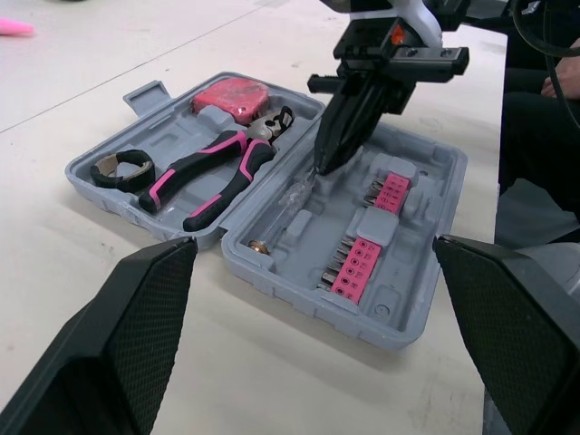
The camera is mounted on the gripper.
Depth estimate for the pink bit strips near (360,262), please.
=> About 20.6 centimetres from the camera.
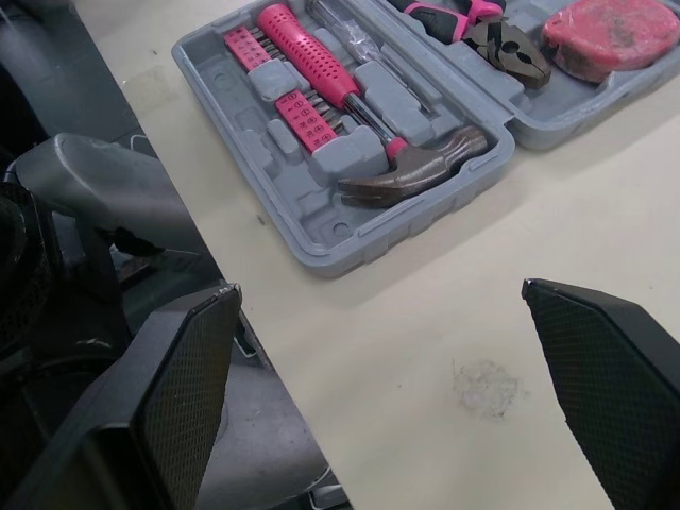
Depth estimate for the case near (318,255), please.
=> About 18.7 centimetres from the camera.
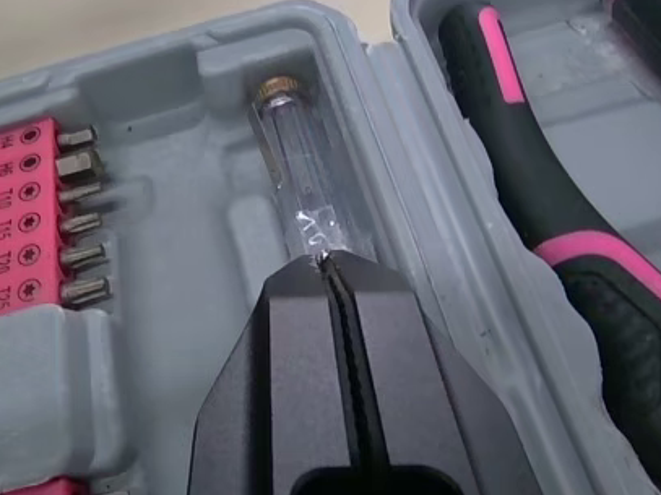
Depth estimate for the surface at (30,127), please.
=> About 13.5 centimetres from the camera.
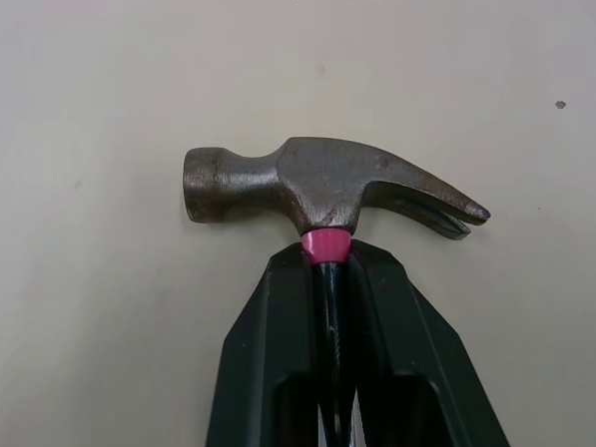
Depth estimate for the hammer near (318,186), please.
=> About 9.6 centimetres from the camera.
